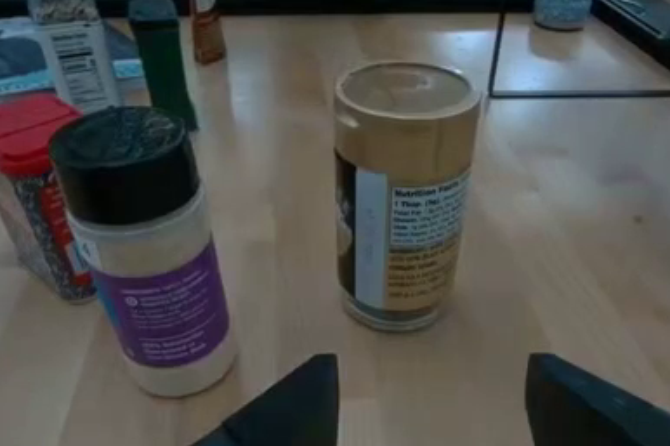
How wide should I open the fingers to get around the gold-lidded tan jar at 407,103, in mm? 54mm.
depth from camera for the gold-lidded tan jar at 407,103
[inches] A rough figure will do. 9in.
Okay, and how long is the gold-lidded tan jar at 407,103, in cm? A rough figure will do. 12cm.
